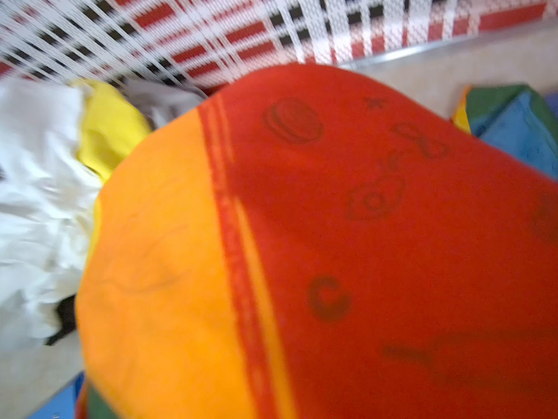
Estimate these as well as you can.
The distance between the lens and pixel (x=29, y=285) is 13.0 in.
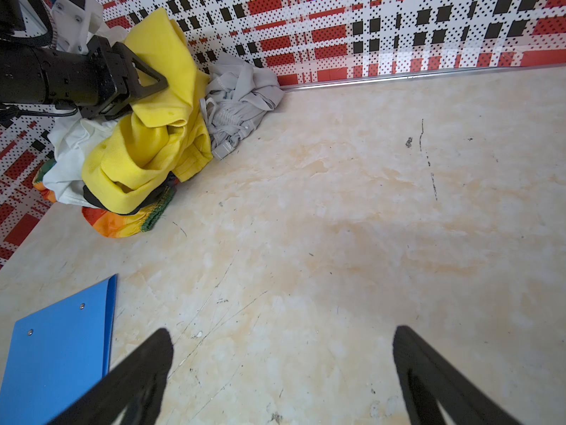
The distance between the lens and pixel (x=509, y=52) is 15.6 in.
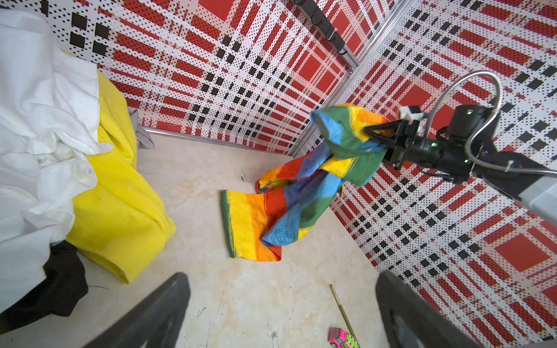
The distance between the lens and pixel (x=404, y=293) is 2.9 in.
